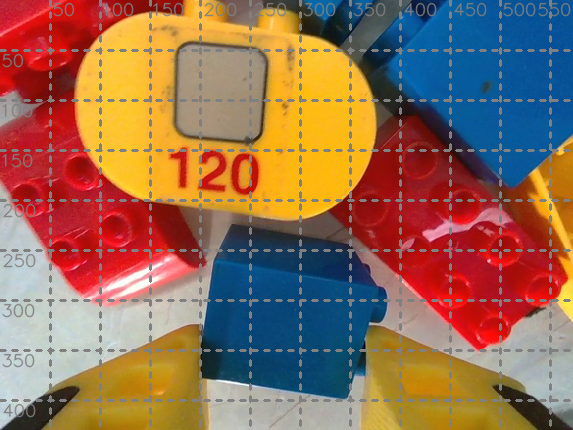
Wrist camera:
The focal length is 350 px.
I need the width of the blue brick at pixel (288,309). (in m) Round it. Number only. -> 0.04
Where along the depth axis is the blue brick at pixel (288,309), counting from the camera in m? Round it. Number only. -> 0.08
